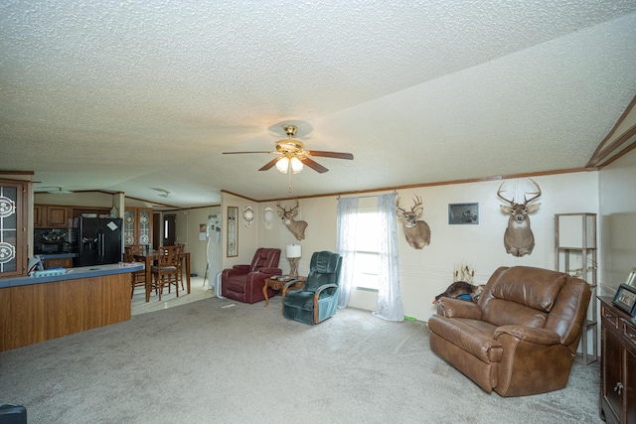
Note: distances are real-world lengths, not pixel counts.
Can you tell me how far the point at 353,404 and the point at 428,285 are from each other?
8.57 feet

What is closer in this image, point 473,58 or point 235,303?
point 473,58

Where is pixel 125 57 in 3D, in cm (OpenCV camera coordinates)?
(-98, -79, 138)

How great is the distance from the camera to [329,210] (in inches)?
225

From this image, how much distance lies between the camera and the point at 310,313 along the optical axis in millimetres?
4289

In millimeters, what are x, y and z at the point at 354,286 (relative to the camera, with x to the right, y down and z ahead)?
(705, 1449, 5281)

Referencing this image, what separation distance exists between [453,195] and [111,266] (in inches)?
225

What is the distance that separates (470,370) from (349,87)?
283cm

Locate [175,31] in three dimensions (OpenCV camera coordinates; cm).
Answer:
(-64, -81, 122)

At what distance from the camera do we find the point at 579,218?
325cm

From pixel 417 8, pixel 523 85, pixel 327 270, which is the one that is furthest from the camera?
pixel 327 270

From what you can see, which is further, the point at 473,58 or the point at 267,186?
the point at 267,186

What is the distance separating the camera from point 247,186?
227 inches

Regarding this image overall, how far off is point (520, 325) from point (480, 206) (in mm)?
1845

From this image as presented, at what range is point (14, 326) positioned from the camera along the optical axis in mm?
3410

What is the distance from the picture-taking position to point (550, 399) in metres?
2.43

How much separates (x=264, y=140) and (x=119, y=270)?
326cm

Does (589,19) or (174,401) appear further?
(174,401)

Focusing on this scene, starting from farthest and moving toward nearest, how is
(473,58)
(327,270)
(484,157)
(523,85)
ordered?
(327,270) > (484,157) > (523,85) > (473,58)

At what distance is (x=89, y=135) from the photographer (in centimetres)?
252

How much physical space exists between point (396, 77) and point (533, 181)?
2983mm

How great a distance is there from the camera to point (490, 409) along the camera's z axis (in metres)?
2.29

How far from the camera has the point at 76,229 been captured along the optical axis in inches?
275
